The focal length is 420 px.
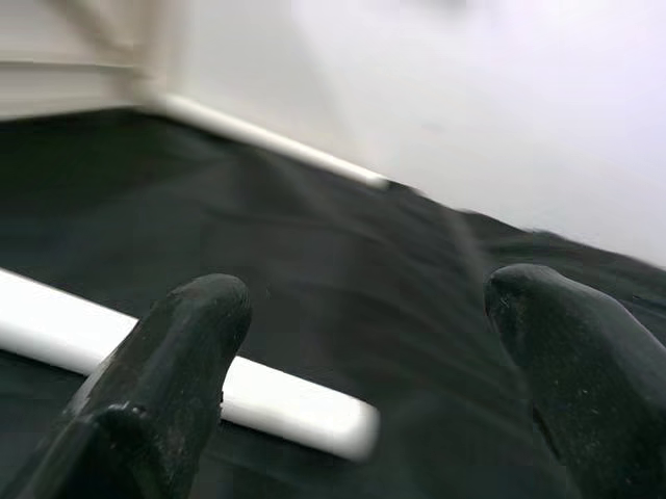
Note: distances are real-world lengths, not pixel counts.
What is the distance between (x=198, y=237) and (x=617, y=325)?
0.316m

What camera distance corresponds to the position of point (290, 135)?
0.693 metres

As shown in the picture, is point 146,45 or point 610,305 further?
point 146,45

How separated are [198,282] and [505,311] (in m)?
0.066

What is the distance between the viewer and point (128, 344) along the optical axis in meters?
0.066

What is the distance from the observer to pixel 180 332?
6.9 centimetres

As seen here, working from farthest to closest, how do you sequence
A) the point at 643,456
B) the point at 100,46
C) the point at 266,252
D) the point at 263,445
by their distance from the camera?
the point at 100,46 > the point at 266,252 > the point at 263,445 > the point at 643,456

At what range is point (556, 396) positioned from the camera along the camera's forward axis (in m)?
0.074

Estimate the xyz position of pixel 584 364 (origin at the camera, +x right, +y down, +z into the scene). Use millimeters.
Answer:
(40, 20, 68)

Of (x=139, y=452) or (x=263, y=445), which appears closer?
(x=139, y=452)

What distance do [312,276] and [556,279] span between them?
260mm

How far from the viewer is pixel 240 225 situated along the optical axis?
389 millimetres

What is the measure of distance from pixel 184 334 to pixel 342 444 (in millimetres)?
146

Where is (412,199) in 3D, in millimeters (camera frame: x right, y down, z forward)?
(124, -68, 659)

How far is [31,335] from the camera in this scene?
19.1cm

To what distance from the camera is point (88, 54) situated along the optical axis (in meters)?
0.499

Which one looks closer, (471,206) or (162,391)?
(162,391)

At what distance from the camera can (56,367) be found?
0.626 feet

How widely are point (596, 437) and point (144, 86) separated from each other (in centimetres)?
69.2

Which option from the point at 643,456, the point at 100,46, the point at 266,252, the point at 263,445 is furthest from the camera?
the point at 100,46

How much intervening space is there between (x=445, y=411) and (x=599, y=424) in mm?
185

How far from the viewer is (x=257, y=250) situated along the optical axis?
13.80 inches

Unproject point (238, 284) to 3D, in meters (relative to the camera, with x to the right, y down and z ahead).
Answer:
(-0.021, 0.009, 0.095)
